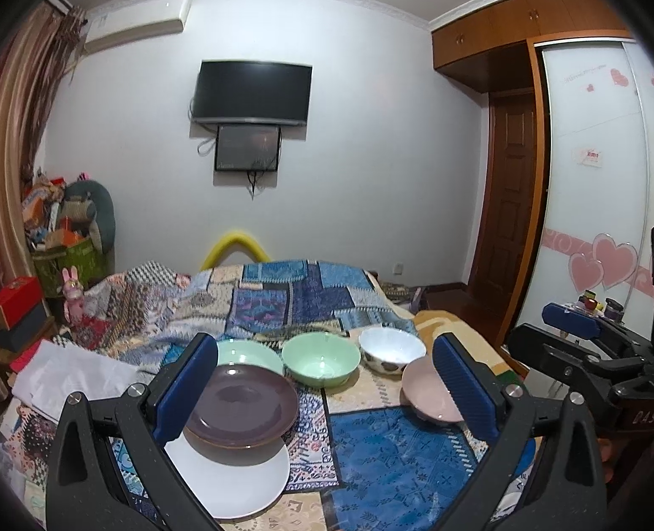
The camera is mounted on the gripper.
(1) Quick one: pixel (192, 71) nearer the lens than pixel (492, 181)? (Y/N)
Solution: Y
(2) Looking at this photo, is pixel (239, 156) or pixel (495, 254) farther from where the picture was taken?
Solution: pixel (495, 254)
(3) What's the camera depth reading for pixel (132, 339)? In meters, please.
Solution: approx. 0.673 meters
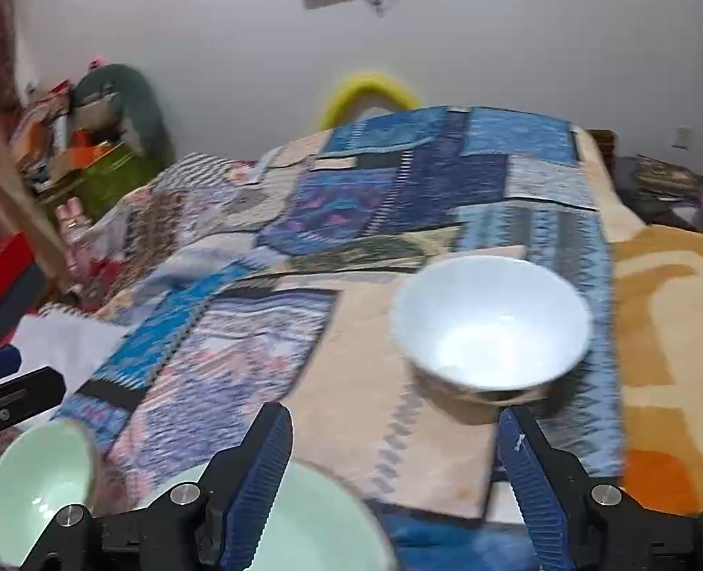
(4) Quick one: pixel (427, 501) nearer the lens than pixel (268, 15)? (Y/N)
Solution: Y
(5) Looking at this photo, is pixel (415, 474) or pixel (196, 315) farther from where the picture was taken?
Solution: pixel (196, 315)
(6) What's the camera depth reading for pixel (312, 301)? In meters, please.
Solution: approx. 0.404 meters
